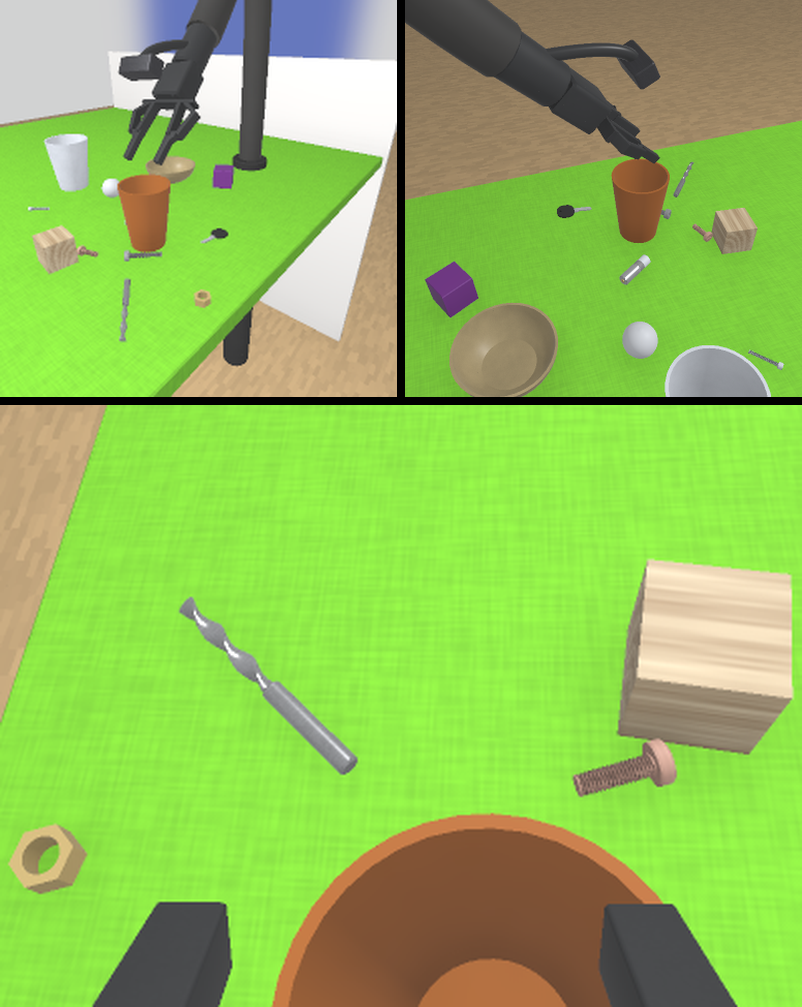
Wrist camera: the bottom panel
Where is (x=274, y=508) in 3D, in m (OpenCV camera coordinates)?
(-0.055, -0.085, 0.325)

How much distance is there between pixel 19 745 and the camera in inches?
11.39

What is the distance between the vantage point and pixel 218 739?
281 mm

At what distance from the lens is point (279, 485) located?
33.1 cm

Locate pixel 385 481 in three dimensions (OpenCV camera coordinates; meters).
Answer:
(-0.007, -0.097, 0.325)

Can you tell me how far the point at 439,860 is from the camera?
0.162 meters

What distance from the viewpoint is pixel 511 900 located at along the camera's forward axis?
0.185 meters

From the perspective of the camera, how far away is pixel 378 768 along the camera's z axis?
0.881ft

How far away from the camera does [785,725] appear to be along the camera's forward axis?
25.8 cm

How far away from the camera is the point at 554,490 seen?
31.2 cm

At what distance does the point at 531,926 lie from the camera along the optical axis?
197 millimetres
